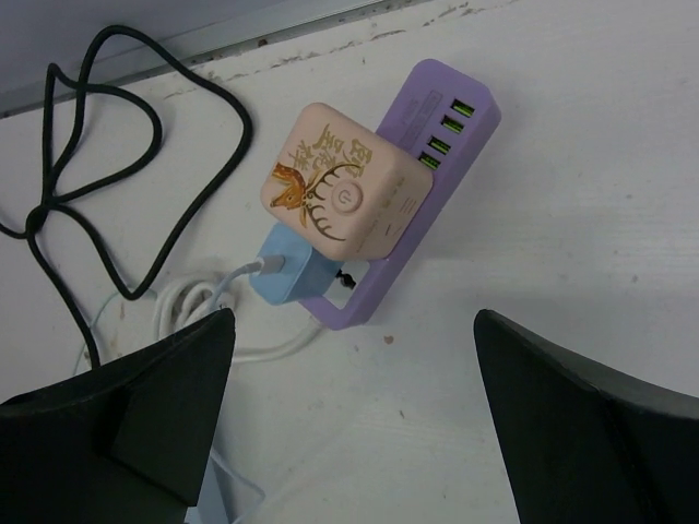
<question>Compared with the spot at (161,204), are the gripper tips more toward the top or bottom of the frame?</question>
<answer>bottom</answer>
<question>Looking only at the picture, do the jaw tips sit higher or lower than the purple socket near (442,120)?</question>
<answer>lower</answer>
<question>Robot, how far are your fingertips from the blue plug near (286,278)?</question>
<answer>~7.8 centimeters</answer>
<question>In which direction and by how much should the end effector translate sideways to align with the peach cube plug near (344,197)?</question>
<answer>0.5 centimeters to the left</answer>
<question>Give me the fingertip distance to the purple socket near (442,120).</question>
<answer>~13.2 centimeters</answer>
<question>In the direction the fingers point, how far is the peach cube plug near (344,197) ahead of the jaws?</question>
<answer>~5.8 centimeters</answer>
